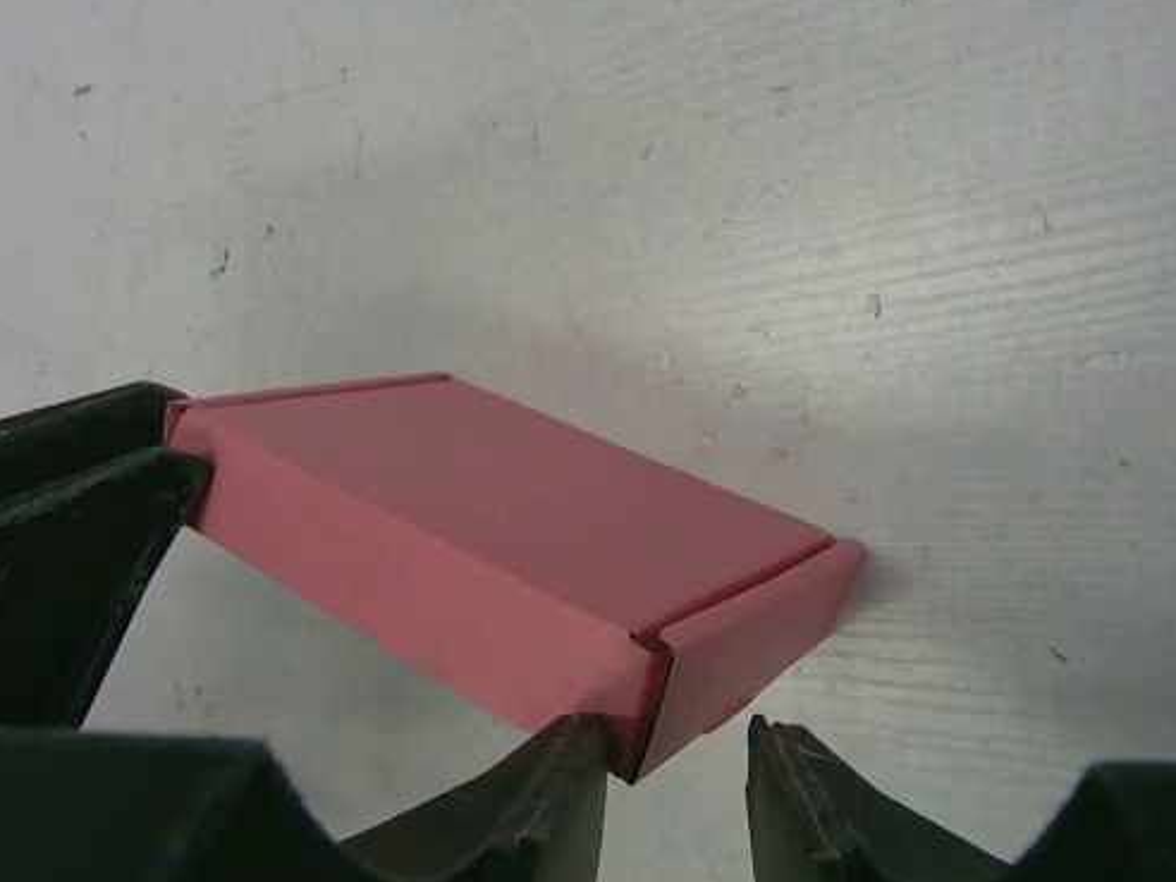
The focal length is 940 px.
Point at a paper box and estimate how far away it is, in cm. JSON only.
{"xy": [527, 560], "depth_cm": 15.8}
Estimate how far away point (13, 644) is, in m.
0.177
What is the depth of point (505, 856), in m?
0.073
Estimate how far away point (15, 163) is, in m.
0.385
